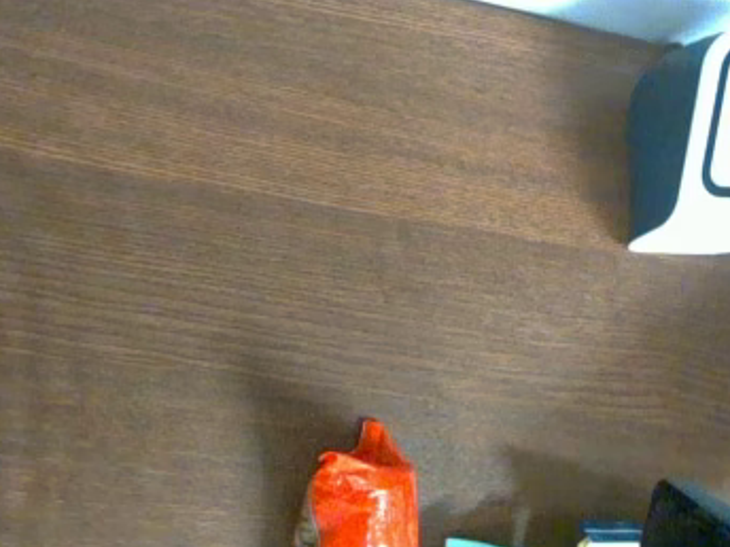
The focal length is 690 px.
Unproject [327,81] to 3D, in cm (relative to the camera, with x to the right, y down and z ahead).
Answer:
(-2.3, -11.7, 42.0)

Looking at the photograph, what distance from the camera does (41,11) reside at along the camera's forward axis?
0.374 metres

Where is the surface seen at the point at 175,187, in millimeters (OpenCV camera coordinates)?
(-108, -49, 384)

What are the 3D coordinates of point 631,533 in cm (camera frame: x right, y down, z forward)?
(15.2, 15.0, 40.7)

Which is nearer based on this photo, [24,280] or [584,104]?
[24,280]

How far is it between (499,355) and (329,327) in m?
0.109

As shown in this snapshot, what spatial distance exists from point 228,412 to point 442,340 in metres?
0.135

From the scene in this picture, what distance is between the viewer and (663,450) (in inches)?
17.95

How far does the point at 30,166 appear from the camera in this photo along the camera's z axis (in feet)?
1.190

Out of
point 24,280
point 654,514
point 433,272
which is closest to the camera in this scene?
point 654,514

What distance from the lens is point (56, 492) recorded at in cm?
34.7

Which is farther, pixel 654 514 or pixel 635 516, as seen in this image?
pixel 635 516

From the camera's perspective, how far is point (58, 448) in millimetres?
350

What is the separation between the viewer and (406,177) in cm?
42.7

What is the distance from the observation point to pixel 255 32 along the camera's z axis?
410 millimetres

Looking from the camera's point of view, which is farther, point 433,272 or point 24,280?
point 433,272

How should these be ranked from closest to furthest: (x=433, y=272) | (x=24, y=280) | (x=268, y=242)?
(x=24, y=280) < (x=268, y=242) < (x=433, y=272)

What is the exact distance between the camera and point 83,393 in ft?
1.170

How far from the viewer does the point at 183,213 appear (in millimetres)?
384

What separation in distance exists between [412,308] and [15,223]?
9.03 inches

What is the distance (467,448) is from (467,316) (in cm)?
7.9

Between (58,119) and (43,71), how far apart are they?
29 mm

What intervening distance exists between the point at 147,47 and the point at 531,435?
326 mm
